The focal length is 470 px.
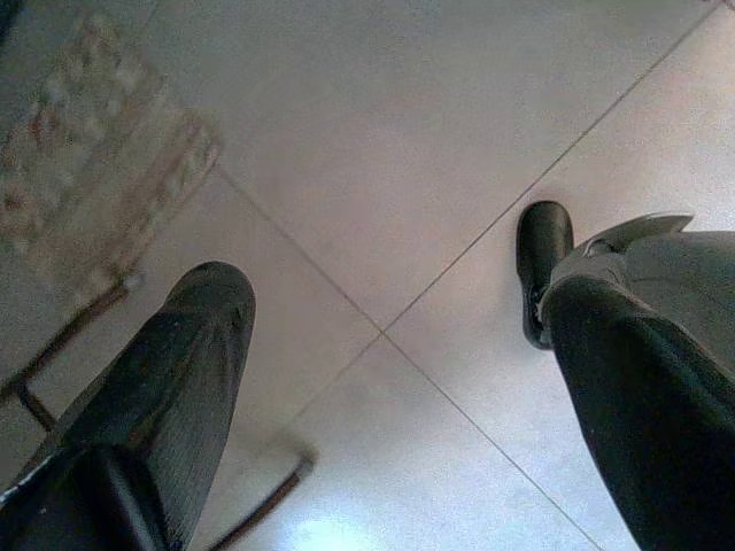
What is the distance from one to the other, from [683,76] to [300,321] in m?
0.592

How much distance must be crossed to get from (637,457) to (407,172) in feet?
1.920

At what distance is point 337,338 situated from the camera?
68.7cm

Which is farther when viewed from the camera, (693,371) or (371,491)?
(371,491)

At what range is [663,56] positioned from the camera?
0.563m

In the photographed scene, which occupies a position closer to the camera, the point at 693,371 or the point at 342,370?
the point at 693,371

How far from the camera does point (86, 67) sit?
72.7 centimetres

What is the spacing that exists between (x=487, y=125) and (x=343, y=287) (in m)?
0.293

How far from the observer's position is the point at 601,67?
0.575m

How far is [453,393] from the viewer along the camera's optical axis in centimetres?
66.1

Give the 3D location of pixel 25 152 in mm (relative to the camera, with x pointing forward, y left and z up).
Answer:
(772, 572, 200)

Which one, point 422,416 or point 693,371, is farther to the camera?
point 422,416

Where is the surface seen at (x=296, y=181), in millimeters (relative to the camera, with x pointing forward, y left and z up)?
(664, 104, 129)

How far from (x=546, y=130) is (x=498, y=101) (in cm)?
7.1

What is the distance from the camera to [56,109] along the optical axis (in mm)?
748

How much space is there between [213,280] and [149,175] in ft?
2.355

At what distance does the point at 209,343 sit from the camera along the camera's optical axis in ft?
0.236

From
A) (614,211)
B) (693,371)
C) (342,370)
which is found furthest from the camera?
(342,370)

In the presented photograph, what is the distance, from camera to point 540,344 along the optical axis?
2.081 ft

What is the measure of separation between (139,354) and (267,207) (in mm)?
635

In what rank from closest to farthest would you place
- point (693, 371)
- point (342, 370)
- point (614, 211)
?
point (693, 371) → point (614, 211) → point (342, 370)

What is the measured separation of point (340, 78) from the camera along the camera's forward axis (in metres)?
0.631

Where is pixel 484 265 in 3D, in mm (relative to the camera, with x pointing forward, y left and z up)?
(629, -153, 10)
